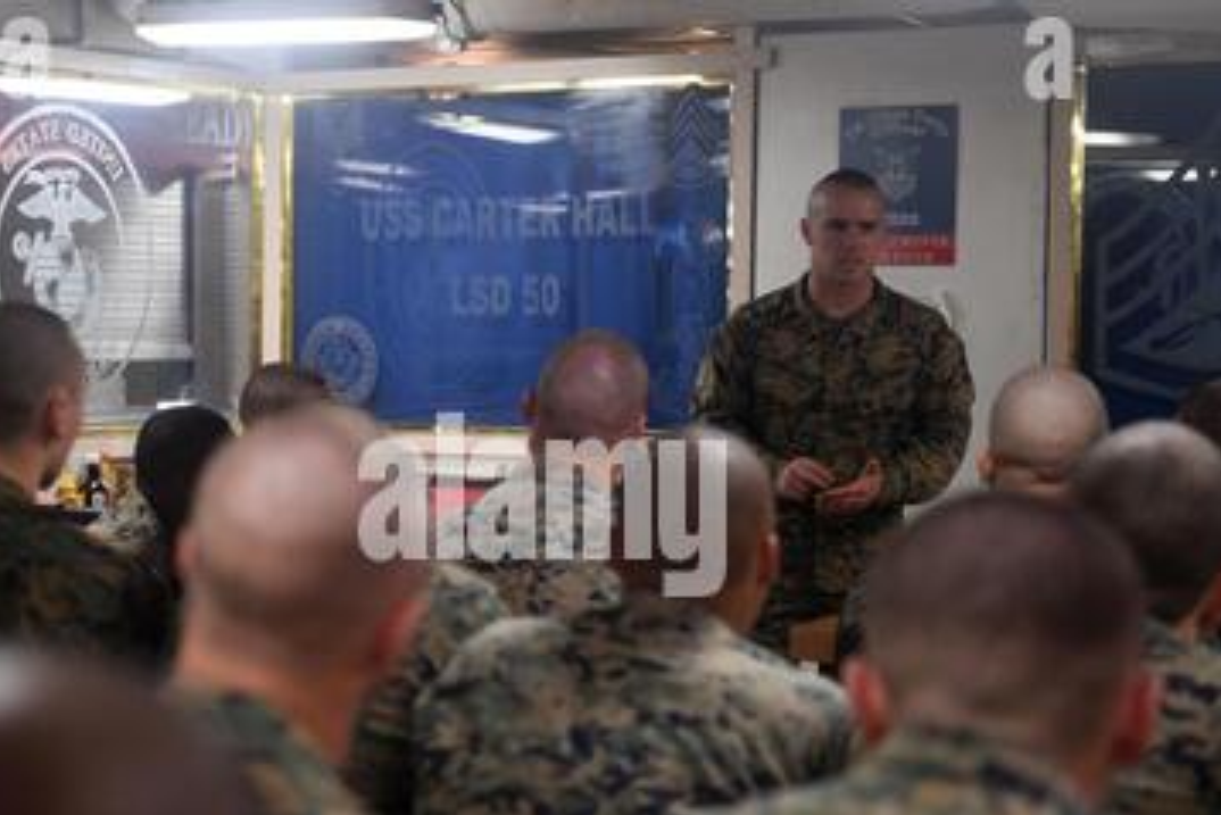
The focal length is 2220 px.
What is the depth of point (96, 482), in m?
6.766
